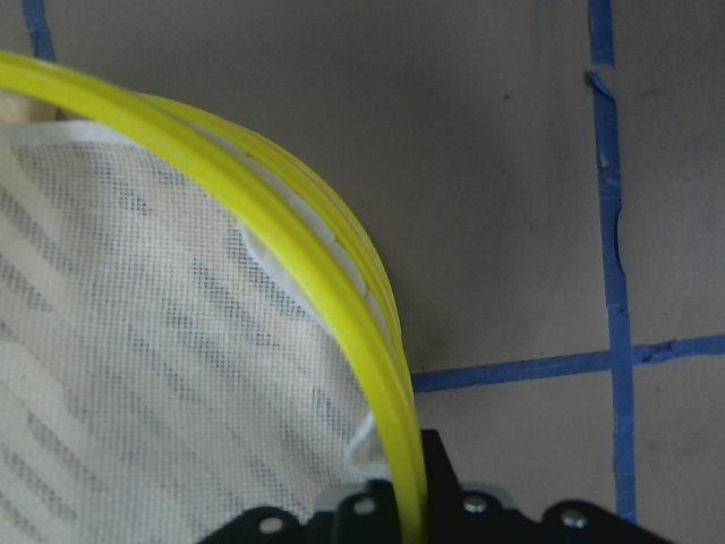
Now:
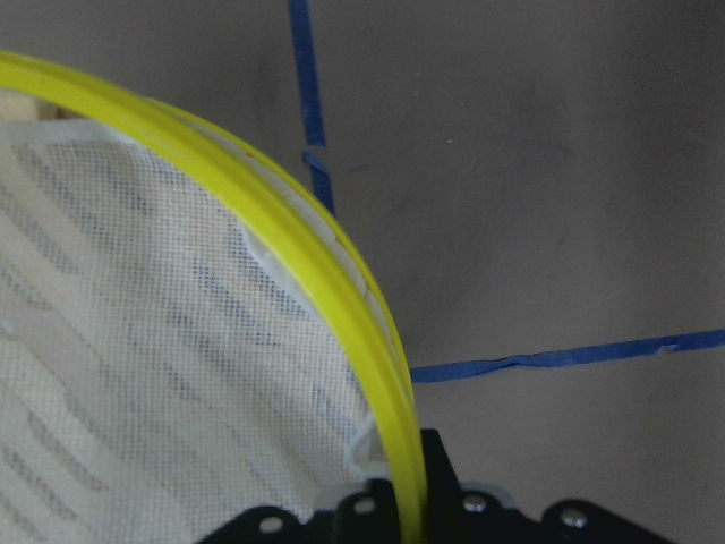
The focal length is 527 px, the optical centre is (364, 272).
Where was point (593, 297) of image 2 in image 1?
out of view
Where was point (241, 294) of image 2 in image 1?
moved
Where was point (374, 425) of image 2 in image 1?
moved
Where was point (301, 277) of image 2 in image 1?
moved
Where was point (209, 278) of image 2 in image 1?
moved
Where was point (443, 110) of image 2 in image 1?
out of view
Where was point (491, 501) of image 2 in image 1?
on the gripper
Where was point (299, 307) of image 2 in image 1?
moved
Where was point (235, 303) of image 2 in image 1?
moved
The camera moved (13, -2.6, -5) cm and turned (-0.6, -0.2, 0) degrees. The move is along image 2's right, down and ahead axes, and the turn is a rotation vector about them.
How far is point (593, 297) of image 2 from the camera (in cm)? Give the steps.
In image 1: out of view, so can't triangulate
Depth ≈ 29.0 cm
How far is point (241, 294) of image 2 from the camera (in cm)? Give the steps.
In image 1: it moved, so can't triangulate
Depth ≈ 14.5 cm
